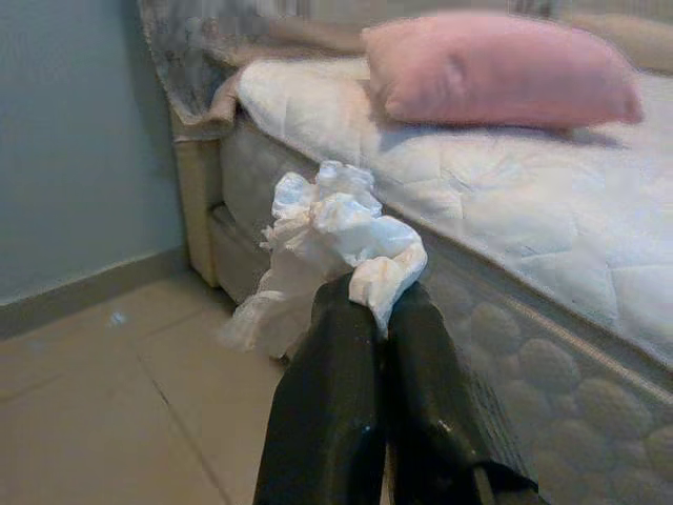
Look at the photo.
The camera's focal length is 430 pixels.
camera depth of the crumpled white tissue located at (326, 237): 0.096 meters
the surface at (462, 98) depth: 0.610 meters
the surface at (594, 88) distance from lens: 0.609 meters
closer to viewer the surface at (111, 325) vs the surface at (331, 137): the surface at (331, 137)
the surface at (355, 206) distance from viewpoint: 0.097 meters
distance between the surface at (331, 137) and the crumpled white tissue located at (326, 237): 0.614 meters
